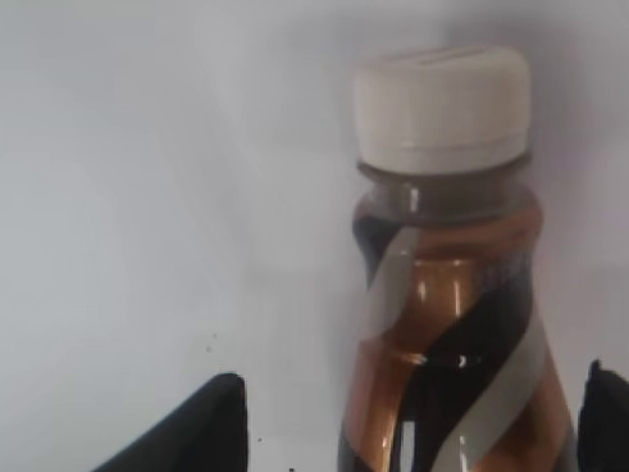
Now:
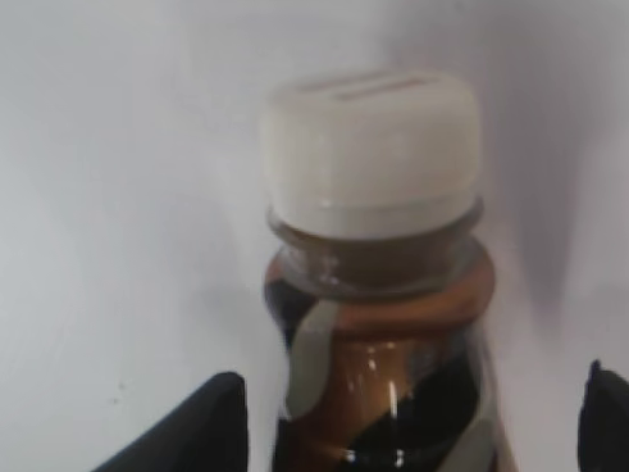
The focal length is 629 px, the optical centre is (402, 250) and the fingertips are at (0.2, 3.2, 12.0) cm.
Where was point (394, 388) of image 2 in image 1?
[460, 301]
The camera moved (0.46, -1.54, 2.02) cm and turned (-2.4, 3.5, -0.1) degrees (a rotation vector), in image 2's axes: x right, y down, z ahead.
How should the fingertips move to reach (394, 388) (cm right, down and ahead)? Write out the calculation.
Match in image 1: (460, 301)
Lens distortion: small
Corrected for the turn = (460, 301) rotated by (2.4, -3.5, 0.1) degrees = (421, 274)
Parallax in y = 274 - 388 = -114 px
Pixels from centre = 274 - 250 = 24 px
Depth = (focal length * move down - pixels from centre * move ahead) / parallax = (629 * (-1.54) - 24 * 2.02) / (-114) = (-968.66 - 48.48) / (-114) = -1017.14 / (-114) = 8.9 cm
Right of the camera = (x - centre x) * depth / focal length = (394 - 402) * 8.9 / 629 = -0.1 cm
Down from the camera = (y - centre y) * depth / focal length = (388 - 250) * 8.9 / 629 = 2.0 cm
From the fingertips = (right, down, depth) - fingertips = (-0.1, 2.0, 8.9) - (0.2, 3.2, 12.0) = (-0.3, -1.2, -3.1) cm
Is that point where the fingertips would close? no
